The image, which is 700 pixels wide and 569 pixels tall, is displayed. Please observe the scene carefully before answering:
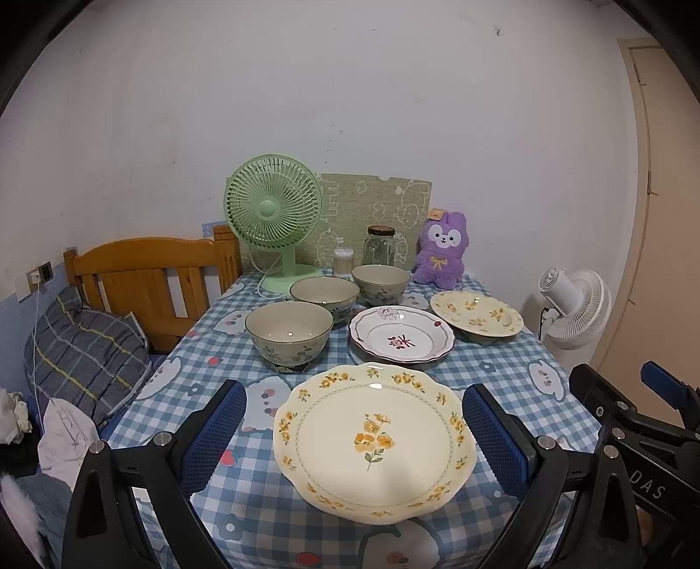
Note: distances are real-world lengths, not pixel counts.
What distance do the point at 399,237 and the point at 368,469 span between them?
65.0 cm

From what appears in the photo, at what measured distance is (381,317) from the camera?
49.8 cm

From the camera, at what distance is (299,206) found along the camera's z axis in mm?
506

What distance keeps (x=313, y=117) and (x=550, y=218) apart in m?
0.837

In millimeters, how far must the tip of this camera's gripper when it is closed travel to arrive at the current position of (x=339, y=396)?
206

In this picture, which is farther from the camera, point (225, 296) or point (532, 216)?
point (532, 216)

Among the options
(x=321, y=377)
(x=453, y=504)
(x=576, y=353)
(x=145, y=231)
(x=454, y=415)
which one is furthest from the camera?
(x=576, y=353)

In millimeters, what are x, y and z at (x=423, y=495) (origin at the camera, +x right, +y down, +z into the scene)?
(64, 174, 197)

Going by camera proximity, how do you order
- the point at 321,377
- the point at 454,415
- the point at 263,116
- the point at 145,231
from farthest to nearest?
the point at 145,231
the point at 263,116
the point at 321,377
the point at 454,415

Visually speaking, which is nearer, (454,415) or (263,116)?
(454,415)

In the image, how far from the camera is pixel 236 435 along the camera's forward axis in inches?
10.46

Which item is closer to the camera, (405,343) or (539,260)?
(405,343)

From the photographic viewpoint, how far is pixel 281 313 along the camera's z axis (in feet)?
1.369

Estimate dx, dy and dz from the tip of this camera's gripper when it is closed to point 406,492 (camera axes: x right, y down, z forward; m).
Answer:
(0.051, 0.141, 0.076)

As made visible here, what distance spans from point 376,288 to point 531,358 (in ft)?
1.095

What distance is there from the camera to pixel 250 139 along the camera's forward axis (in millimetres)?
613

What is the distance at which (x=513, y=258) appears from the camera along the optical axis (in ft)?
2.595

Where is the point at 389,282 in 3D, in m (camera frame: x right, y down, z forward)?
(0.082, -0.053, 0.611)

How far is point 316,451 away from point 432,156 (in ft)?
2.457

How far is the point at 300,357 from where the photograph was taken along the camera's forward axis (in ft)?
1.122

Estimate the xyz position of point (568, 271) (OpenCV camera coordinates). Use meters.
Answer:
(0.858, -0.137, 0.813)

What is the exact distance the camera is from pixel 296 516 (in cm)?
18.6

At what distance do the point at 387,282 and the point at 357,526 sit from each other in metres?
0.504

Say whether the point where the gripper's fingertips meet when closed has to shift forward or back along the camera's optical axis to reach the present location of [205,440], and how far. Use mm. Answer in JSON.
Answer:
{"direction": "back", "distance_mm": 62}

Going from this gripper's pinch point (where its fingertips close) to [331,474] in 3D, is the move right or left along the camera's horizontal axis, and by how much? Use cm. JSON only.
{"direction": "left", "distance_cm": 2.1}

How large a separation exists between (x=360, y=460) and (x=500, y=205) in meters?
0.808

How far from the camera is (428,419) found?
0.953ft
